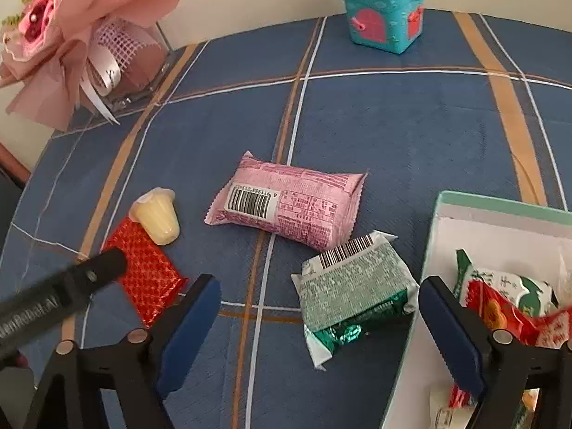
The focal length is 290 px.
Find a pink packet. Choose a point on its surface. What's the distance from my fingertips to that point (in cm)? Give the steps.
Where the fingertips would meet: pixel (319, 276), depth ≈ 12.9 cm
Pink packet: pixel (289, 203), depth ≈ 18.2 cm
Forward = object depth - fingertip depth = 18.2 - 12.9 = 5.3 cm
Right of the fingertips ≈ -1.9 cm
Down from the fingertips ≈ -3.3 cm
Distance = √(forward² + right² + down²) = √(5.3² + (-1.9)² + (-3.3)²) = 6.5 cm
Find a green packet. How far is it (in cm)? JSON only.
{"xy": [354, 284], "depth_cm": 14.5}
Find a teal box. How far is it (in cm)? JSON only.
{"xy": [384, 10], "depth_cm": 24.1}
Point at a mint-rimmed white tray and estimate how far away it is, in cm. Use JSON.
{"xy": [544, 210], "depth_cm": 14.4}
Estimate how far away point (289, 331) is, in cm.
17.3
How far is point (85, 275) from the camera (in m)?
0.106
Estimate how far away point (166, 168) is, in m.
0.268
